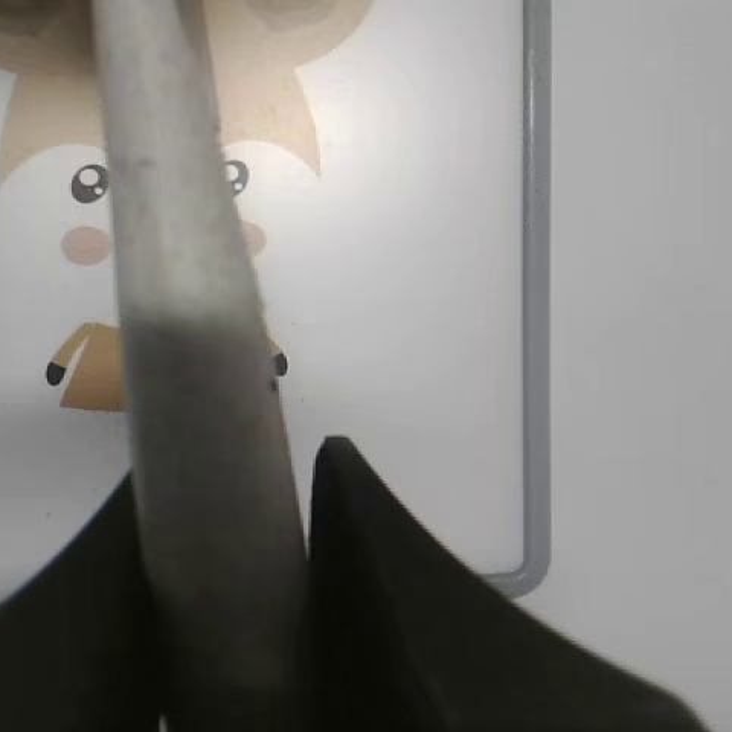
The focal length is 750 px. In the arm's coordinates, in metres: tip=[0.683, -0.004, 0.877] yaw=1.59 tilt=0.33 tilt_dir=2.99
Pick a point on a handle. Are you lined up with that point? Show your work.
Handle: at (186, 337)
Spot straight below the gripper: (251, 495)
Gap right in the image ≈ -0.010 m
Gap up in the image ≈ 0.029 m
Image right, in the arm's axes = (cos(yaw), sin(yaw)) = (cos(1.59), sin(1.59)) = (-0.019, 1.000)
Image up, in the arm's axes = (-sin(yaw), cos(yaw)) = (-1.000, -0.019)
Move = gap right × image right + gap up × image up = -0.010 × (-0.019, 1.000) + 0.029 × (-1.000, -0.019) = (-0.029, -0.011) m
Target = tip + move = (0.683, -0.004) + (-0.029, -0.011) = (0.654, -0.015) m
Distance to move = √((-0.029)² + (-0.011)²) = 0.031 m
Lined up (within 0.02 m)? 0.031 ≥ 0.02, so no
